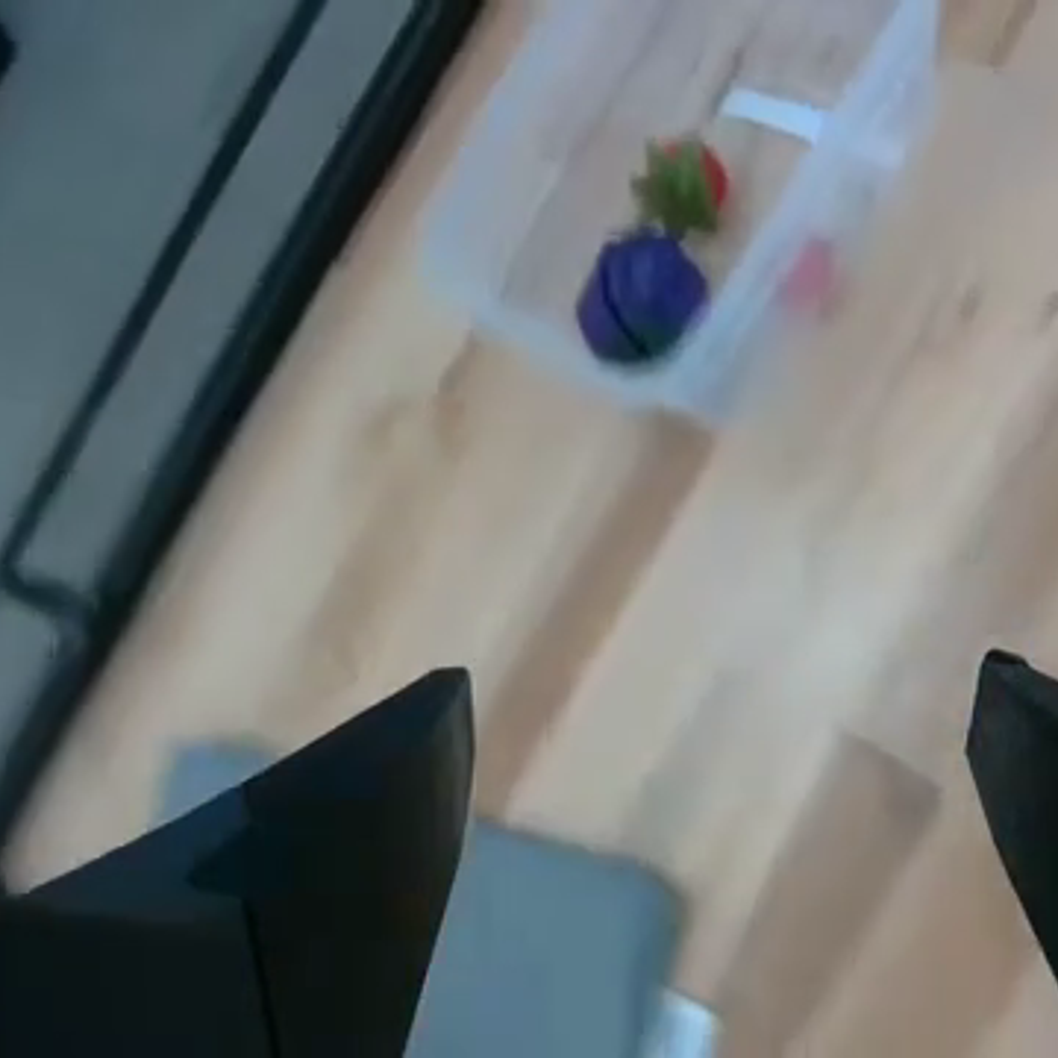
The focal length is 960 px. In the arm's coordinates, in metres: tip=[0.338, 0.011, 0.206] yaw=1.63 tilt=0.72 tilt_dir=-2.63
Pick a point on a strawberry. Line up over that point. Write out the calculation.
Strawberry: at (683, 183)
Where the gripper would land: (907, 778)
Gap right in the image ~ -0.059 m
Gap up in the image ~ 0.212 m
Image right, in the arm's axes = (cos(yaw), sin(yaw)) = (cos(1.63), sin(1.63)) = (-0.059, 0.998)
Image up, in the arm's axes = (-sin(yaw), cos(yaw)) = (-0.998, -0.059)
Move = gap right * image right + gap up * image up = -0.059 * (-0.059, 0.998) + 0.212 * (-0.998, -0.059) = (-0.208, -0.071) m
New position = tip + move = (0.338, 0.011) + (-0.208, -0.071) = (0.130, -0.060) m
Length of the move = sqrt((-0.208)**2 + (-0.071)**2) = 0.220 m
Lined up before moving (within 0.02 m)? 0.220 >= 0.02, so no
